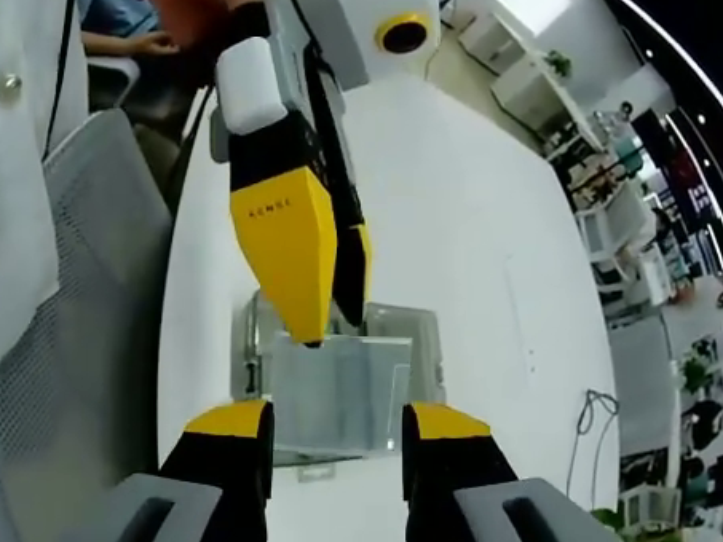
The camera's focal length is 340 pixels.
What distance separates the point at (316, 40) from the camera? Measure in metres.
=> 0.128
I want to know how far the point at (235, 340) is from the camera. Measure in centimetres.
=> 30.7
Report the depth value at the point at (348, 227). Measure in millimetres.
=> 162
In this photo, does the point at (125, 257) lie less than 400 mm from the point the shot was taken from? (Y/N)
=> Y
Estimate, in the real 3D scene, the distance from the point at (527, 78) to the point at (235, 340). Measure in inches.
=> 159.2
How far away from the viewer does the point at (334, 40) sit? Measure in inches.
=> 5.1
